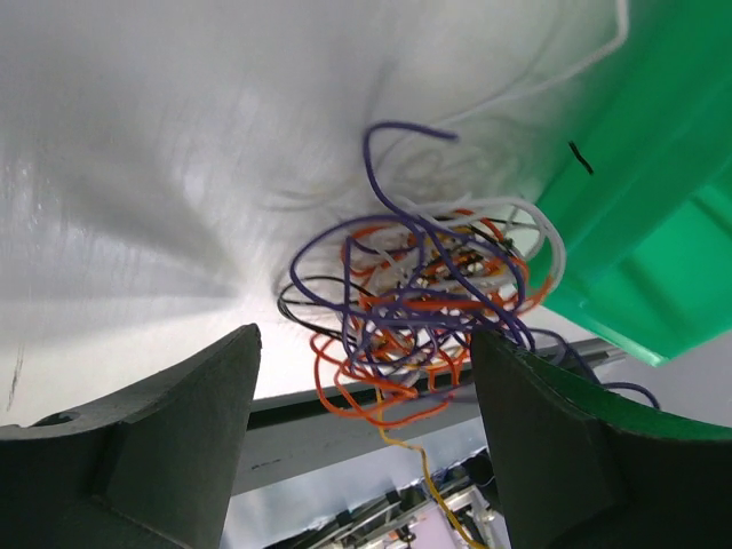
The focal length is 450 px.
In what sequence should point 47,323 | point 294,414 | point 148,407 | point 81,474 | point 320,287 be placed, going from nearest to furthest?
1. point 81,474
2. point 148,407
3. point 47,323
4. point 320,287
5. point 294,414

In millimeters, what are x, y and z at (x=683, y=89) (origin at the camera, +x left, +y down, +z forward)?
(-86, -54, 116)

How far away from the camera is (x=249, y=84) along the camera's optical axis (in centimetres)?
9.6

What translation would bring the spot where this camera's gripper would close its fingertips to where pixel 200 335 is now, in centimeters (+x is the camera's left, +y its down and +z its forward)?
(5.8, 0.0, 1.6)

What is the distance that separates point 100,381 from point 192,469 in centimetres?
8.9

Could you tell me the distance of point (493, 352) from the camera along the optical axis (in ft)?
0.404

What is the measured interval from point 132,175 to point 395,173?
0.243 feet

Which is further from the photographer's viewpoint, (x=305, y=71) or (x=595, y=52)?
(x=595, y=52)

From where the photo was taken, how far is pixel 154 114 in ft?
0.303

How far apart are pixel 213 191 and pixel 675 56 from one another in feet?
0.438

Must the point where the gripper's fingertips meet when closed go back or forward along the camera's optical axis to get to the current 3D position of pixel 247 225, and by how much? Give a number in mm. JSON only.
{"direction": "back", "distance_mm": 19}

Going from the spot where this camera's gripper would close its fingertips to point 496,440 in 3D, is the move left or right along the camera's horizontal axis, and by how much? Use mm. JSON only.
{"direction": "right", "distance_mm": 38}

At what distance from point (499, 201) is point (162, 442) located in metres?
0.118

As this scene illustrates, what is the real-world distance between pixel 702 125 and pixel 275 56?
11.5cm

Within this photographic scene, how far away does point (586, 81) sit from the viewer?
143 mm

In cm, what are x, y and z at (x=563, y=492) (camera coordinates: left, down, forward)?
(-3.6, 3.6, 7.9)

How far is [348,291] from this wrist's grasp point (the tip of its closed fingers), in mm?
21

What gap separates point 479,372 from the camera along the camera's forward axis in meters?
0.139

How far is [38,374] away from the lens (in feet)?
0.467

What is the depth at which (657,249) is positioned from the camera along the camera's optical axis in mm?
207

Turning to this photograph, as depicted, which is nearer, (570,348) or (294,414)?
(294,414)

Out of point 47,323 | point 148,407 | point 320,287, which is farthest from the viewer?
point 320,287

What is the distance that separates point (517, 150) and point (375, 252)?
0.206 feet

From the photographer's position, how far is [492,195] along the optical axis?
17.4cm

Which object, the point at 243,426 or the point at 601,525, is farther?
the point at 243,426

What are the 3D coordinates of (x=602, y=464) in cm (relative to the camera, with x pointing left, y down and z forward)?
(-3.6, 2.6, 6.6)

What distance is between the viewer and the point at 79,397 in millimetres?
163
